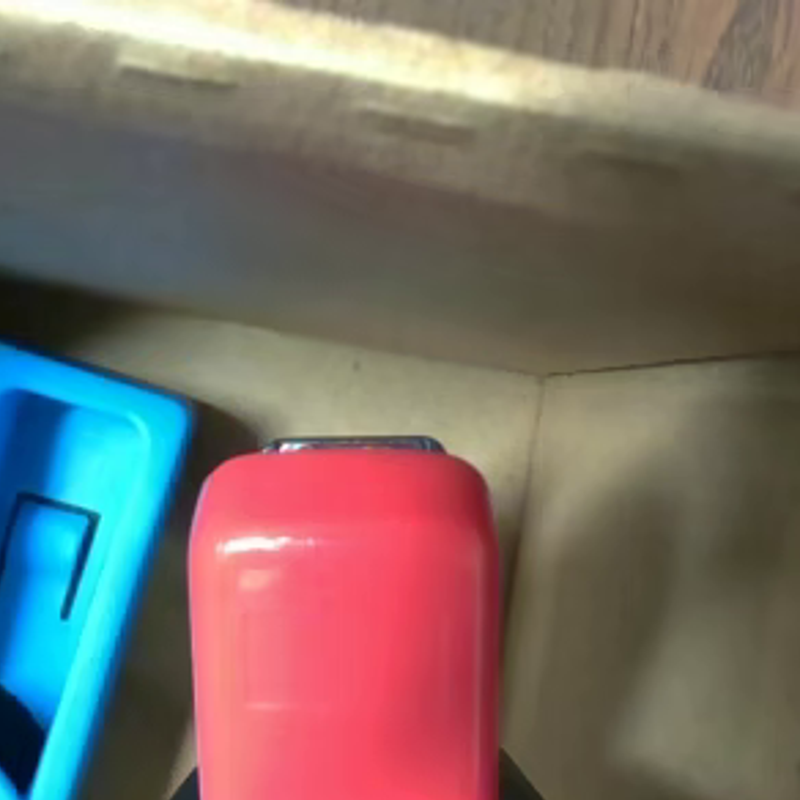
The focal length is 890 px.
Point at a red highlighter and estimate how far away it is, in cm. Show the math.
Pixel: (346, 565)
Edge pixels: (195, 712), (494, 712)
Span in the image = 494 - 195 = 299 px
Actual span ~ 2.0 cm
Distance = focal length * actual span / span in the image = 890 * 2.0 / 299 = 6.0 cm
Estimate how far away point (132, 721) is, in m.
0.140
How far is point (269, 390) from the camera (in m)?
0.138
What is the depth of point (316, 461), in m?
0.061
